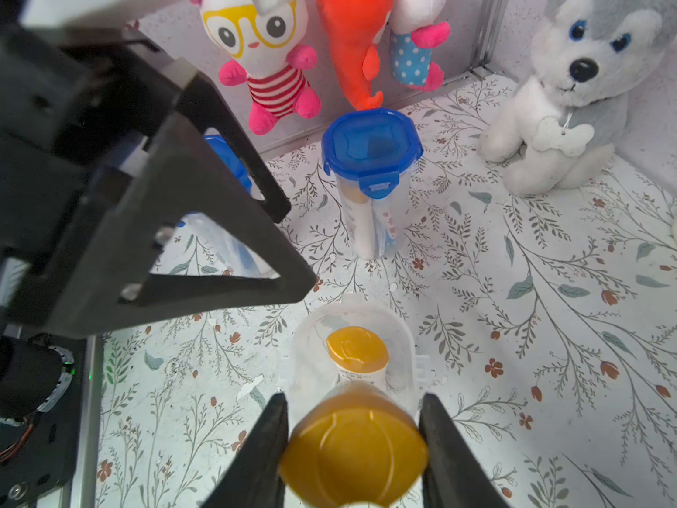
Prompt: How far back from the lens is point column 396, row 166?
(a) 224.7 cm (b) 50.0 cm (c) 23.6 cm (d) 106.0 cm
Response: (c) 23.6 cm

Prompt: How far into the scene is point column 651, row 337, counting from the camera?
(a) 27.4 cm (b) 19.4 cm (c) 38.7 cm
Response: (a) 27.4 cm

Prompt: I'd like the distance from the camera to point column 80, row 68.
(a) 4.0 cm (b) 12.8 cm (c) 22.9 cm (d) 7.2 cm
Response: (d) 7.2 cm

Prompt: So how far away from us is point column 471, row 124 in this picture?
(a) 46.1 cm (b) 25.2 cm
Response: (a) 46.1 cm

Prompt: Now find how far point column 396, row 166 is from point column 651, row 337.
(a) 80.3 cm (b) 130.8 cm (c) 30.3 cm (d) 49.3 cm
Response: (c) 30.3 cm

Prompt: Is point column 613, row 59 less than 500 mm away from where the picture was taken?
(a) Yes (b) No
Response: (a) Yes

